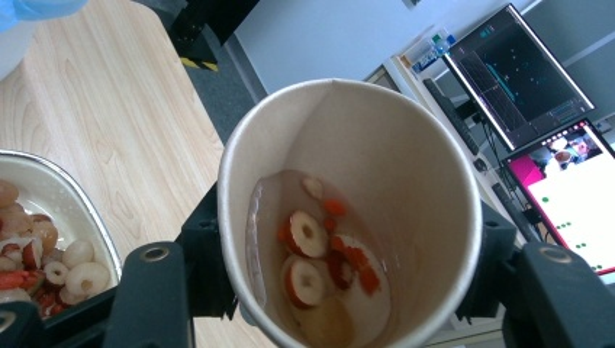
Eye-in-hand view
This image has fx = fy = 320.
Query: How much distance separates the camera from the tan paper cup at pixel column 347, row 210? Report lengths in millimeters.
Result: It's roughly 127 millimeters from the lens.
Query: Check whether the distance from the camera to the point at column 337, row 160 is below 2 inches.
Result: no
